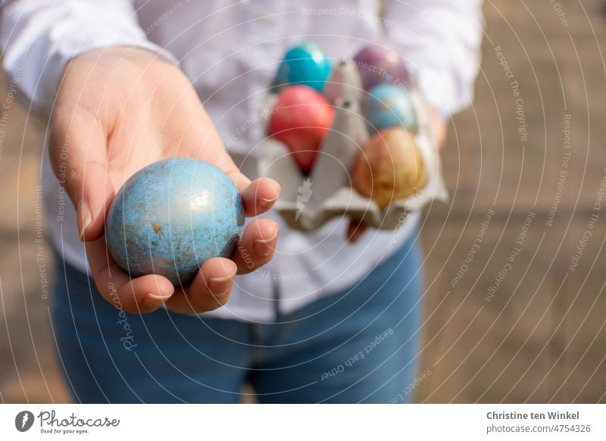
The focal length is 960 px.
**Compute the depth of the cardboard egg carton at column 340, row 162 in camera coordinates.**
54.7 centimeters

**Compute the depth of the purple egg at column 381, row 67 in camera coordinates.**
58.3 centimeters

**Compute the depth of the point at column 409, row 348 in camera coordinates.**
59.2 centimeters

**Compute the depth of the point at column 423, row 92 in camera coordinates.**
59.4 centimeters

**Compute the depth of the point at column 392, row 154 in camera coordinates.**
54.2 centimeters

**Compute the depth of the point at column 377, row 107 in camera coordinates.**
57.1 centimeters

